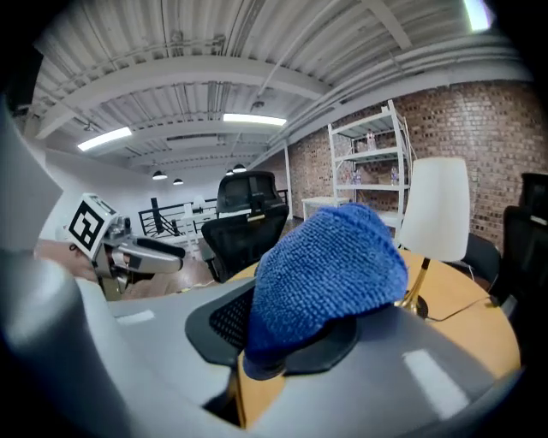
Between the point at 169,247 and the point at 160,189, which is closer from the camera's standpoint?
the point at 169,247

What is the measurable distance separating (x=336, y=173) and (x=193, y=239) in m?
3.388

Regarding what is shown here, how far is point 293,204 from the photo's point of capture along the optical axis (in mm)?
4051

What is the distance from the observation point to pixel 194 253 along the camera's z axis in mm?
2287

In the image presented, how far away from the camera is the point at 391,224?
122.6 cm

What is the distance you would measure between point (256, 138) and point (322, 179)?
245.9 centimetres

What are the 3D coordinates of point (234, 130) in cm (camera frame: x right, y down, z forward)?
(-105.2, -218.9, 291.5)

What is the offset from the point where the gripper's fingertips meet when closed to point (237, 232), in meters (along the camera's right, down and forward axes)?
(-0.193, 0.039, 0.567)

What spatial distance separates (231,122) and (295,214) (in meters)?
3.139

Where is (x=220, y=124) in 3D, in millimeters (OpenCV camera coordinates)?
(-1350, -2250, 2686)

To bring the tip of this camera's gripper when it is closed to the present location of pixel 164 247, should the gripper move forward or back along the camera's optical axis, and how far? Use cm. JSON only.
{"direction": "forward", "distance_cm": 9.6}

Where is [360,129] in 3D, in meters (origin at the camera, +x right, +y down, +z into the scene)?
(1.211, -1.219, 1.447)

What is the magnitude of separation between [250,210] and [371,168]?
2.180 meters

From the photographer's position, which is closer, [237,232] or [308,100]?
[237,232]

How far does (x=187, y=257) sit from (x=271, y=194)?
2.372 meters

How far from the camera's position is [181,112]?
193.6 centimetres

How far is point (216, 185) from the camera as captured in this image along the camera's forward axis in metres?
4.104

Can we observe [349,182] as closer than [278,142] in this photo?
Yes

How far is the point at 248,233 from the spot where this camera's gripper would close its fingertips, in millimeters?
638

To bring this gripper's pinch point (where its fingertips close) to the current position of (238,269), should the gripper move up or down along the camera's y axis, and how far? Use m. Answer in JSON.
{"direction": "down", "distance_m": 0.321}

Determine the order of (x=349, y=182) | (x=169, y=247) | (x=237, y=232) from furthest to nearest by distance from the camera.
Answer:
(x=349, y=182), (x=237, y=232), (x=169, y=247)

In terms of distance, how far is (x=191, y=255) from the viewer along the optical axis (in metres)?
2.231

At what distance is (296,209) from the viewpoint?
394.2 centimetres

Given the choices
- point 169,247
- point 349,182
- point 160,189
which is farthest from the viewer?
point 160,189

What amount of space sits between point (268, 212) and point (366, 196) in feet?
6.832

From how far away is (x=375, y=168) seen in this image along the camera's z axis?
1700mm

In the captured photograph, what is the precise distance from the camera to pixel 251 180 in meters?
0.574
